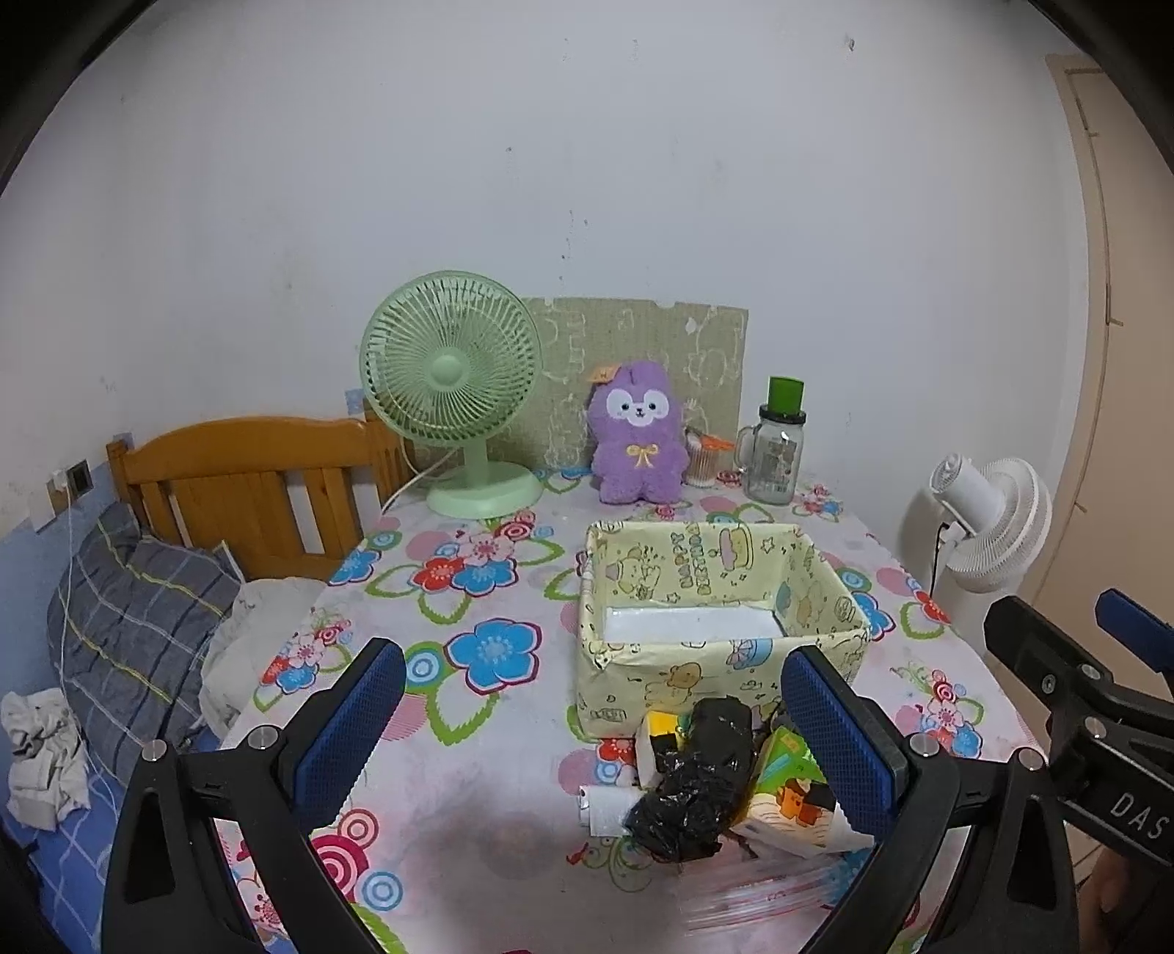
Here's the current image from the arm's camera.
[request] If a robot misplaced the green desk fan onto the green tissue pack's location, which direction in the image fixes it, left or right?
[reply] Left
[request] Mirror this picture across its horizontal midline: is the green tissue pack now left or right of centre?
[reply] Right
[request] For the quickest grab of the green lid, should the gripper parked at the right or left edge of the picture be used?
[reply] Right
